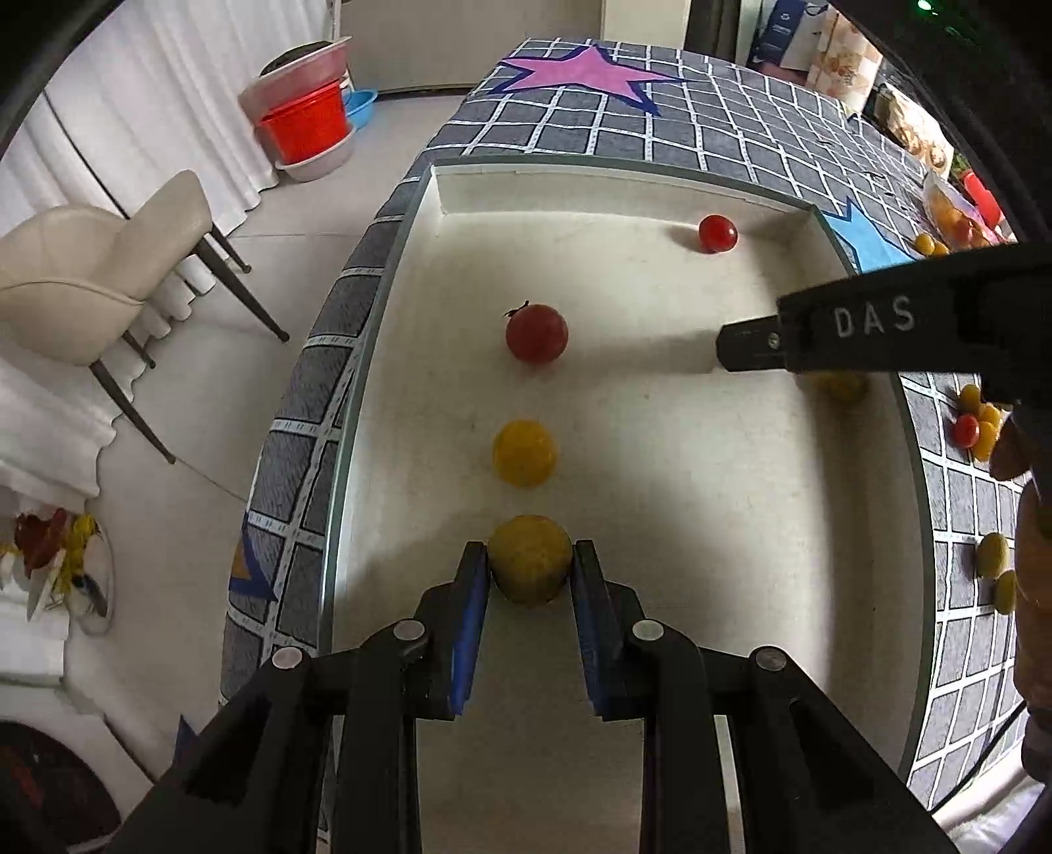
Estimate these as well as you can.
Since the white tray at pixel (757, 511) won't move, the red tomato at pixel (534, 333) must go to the right in the image to meet it.
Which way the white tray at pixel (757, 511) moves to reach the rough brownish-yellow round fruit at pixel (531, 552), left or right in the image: left.
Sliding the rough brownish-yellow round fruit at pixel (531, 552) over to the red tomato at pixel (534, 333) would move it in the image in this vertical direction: up.
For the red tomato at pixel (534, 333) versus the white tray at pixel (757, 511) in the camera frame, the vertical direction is up.
